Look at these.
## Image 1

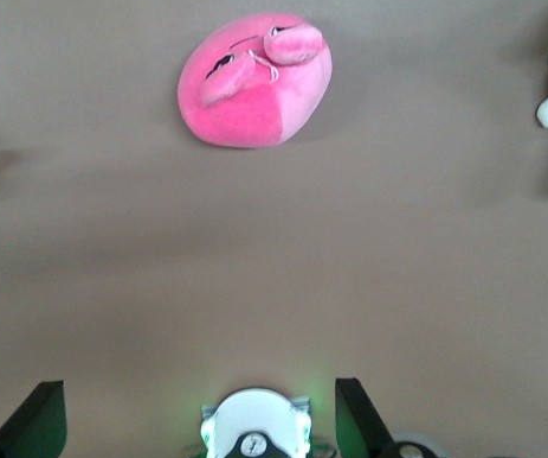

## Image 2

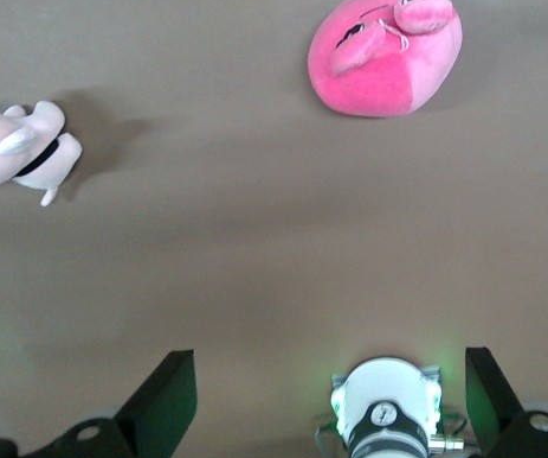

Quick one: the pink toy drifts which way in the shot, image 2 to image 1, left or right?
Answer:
left
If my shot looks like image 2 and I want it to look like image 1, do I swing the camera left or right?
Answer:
right
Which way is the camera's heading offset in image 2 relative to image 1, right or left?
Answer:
left
